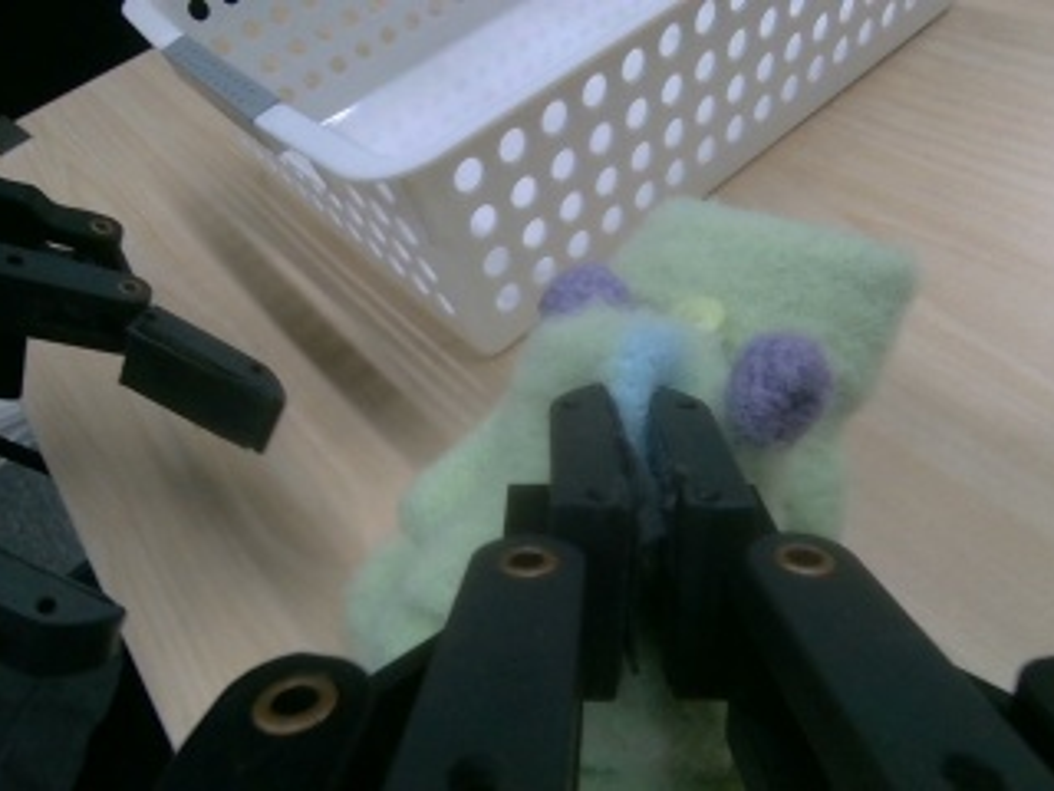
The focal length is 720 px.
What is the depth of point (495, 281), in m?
0.21
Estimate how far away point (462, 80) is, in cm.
35.5
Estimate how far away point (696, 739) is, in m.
0.09
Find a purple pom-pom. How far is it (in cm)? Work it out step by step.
Position in the image: (782, 374)
Opposite edges: (780, 334), (780, 443)
Span in pixels = 443 − 334 = 109 px
Physical span ≈ 1.5 cm
Distance = focal length × physical span ÷ span in pixels = 720 × 1.5 ÷ 109 = 9.9 cm
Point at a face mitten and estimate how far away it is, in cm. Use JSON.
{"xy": [739, 311], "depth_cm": 11.1}
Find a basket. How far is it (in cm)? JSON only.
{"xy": [482, 126], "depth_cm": 17.3}
